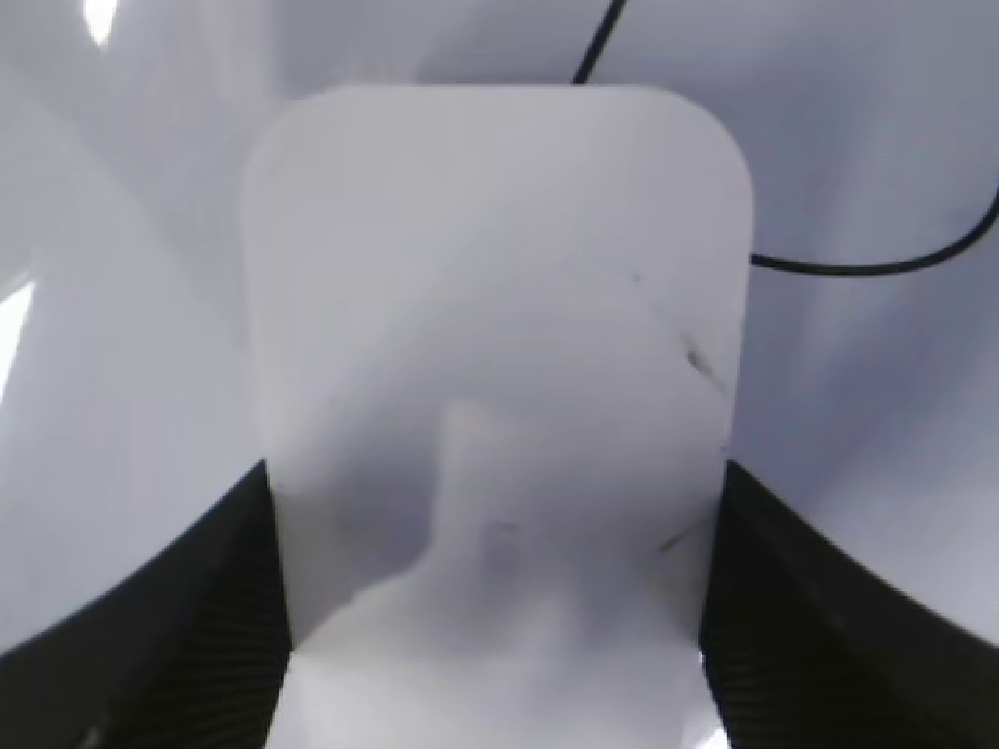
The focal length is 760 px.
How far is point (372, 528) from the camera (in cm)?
10.4
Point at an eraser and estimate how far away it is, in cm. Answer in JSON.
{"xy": [500, 392], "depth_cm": 9.9}
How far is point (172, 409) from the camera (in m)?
0.16
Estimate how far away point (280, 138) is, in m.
0.09
